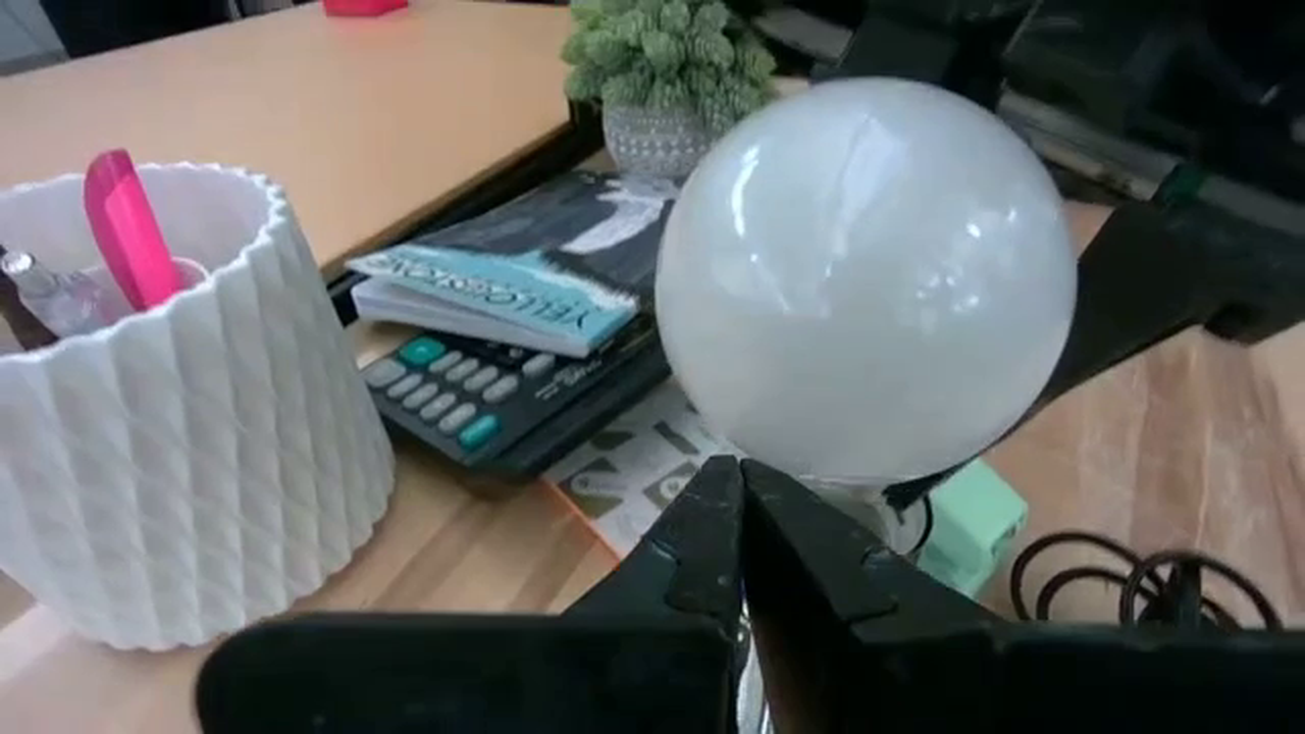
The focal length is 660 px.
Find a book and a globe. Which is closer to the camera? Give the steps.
Book: pixel (510, 286), depth: about 32.2 cm
Globe: pixel (867, 276), depth: about 9.6 cm
Compare the depths: 9.6 < 32.2
Closer to the camera: globe
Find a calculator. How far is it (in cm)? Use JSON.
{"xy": [480, 398], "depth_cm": 27.4}
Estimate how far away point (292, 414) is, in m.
0.199
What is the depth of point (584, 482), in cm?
26.3
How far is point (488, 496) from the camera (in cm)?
26.4
